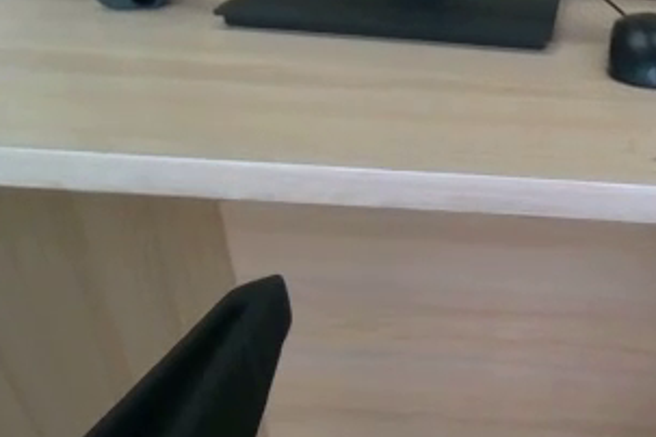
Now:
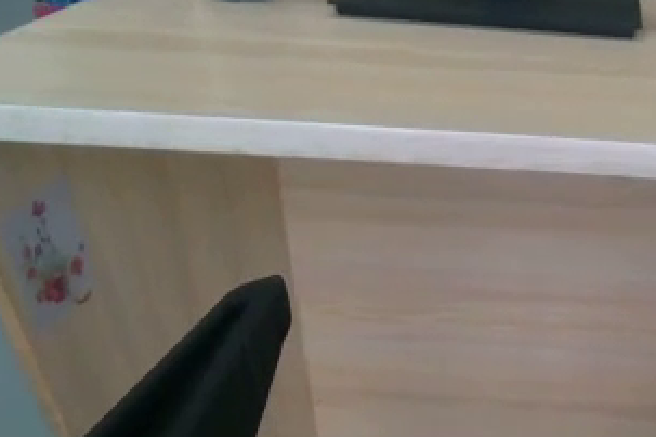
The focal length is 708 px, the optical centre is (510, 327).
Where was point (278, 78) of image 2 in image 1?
[134, 101]
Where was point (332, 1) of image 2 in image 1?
[219, 10]
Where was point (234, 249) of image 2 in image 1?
[157, 268]
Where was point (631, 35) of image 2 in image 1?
[541, 48]
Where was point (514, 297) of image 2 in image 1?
[465, 312]
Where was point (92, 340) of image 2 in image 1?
out of view
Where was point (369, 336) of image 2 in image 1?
[317, 352]
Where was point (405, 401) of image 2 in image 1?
[359, 418]
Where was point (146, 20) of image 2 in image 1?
[18, 34]
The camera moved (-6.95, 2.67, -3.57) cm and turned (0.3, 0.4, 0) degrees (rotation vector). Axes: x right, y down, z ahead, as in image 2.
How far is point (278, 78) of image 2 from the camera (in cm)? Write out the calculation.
In image 1: (134, 101)
Lens distortion: small
With the camera's turn undone = (134, 101) rotated by (-0.3, -0.4, 0) degrees = (128, 104)
Parallax in x = 128 - 278 = -150 px
Pixels from centre = 128 - 510 = -382 px
Depth = (focal length × move right - pixels from centre × move ahead) / parallax = (708 × (-6.95) - (-382) × (-3.57)) / (-150) = (-4920.6 - 1363.74) / (-150) = -6284.34 / (-150) = 41.9 cm
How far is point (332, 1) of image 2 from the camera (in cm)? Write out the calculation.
In image 1: (219, 10)
Lens distortion: small
With the camera's turn undone = (219, 10) rotated by (-0.3, -0.4, 0) degrees = (214, 14)
Parallax in x = 214 - 332 = -118 px
Pixels from centre = 214 - 510 = -296 px
Depth = (focal length × move right - pixels from centre × move ahead) / parallax = (708 × (-6.95) - (-296) × (-3.57)) / (-118) = (-4920.6 - 1056.72) / (-118) = -5977.32 / (-118) = 50.7 cm
